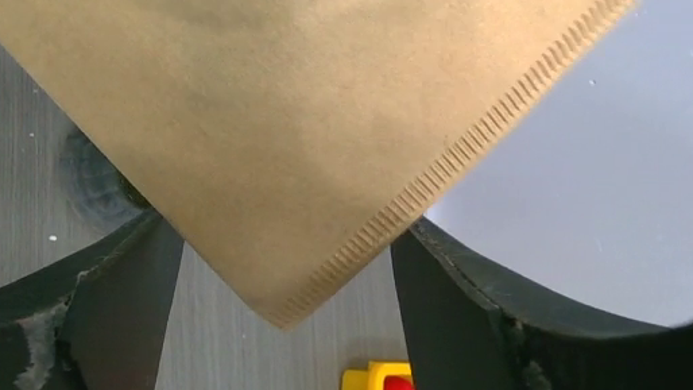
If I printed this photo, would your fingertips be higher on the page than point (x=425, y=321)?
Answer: yes
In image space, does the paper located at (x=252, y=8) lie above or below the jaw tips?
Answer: above
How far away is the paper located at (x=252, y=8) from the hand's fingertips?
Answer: 2.5in
